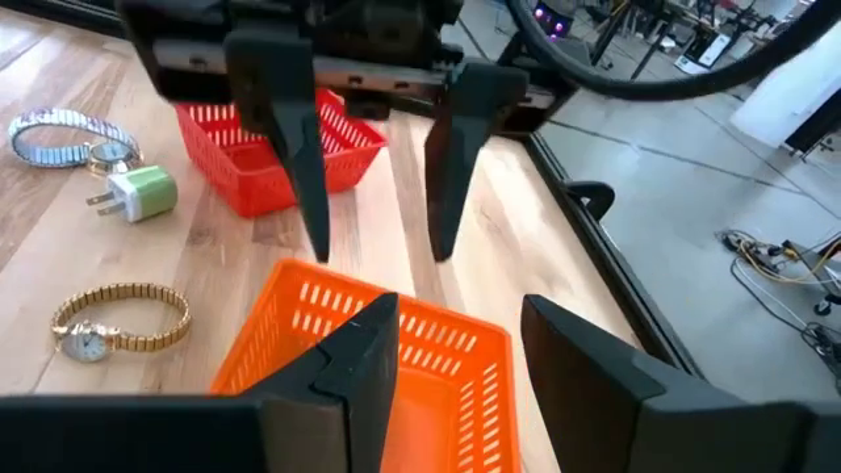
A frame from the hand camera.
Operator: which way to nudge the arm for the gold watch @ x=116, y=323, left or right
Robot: Easy: left.
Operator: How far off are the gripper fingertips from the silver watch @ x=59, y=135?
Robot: 35.5 centimeters from the fingertips.
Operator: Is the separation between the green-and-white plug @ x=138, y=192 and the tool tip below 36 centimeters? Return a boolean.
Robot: True
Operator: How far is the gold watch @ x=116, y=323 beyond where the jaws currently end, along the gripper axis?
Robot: Approximately 12.0 centimeters.
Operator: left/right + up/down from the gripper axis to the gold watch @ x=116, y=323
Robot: It's 19.1 centimeters to the left and 7.9 centimeters down in the gripper's frame.
